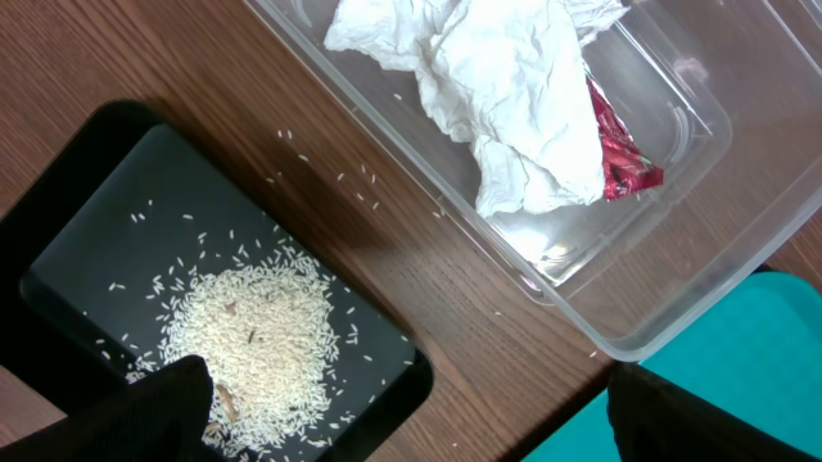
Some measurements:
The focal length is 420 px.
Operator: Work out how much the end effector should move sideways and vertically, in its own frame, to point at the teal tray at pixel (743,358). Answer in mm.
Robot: right by 261 mm and down by 160 mm
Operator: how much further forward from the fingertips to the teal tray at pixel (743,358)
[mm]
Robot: 178 mm
